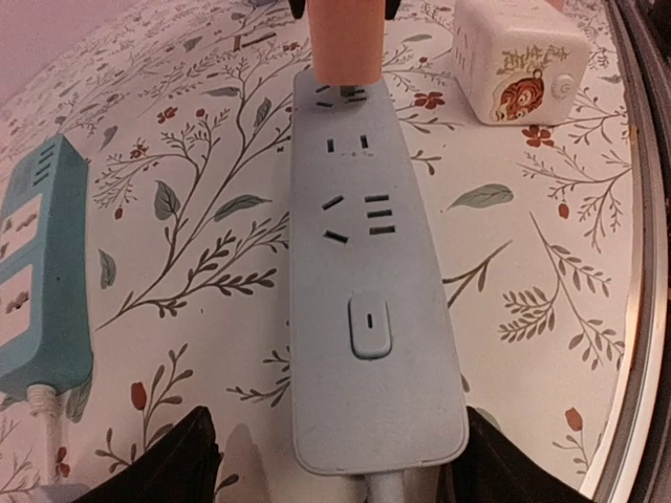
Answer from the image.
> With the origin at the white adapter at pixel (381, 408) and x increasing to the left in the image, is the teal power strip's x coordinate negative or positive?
positive
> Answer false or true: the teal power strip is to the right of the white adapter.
false
